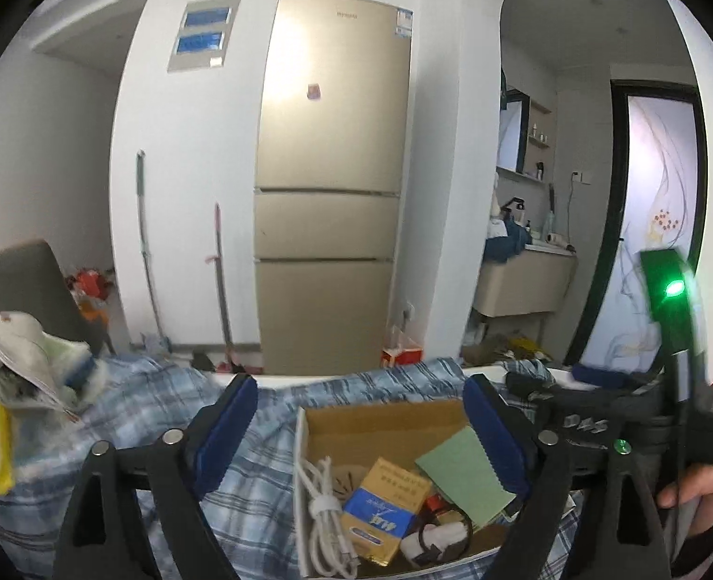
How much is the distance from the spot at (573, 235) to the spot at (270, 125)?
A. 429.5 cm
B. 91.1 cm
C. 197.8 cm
C.
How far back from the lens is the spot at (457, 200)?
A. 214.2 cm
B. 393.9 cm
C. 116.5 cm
C.
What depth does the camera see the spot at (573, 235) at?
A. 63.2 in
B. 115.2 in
A.
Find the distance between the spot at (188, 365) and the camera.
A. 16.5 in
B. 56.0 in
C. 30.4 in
B.
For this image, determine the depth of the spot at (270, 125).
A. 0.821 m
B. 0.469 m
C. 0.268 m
A.
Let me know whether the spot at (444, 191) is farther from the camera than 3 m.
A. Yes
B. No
B.
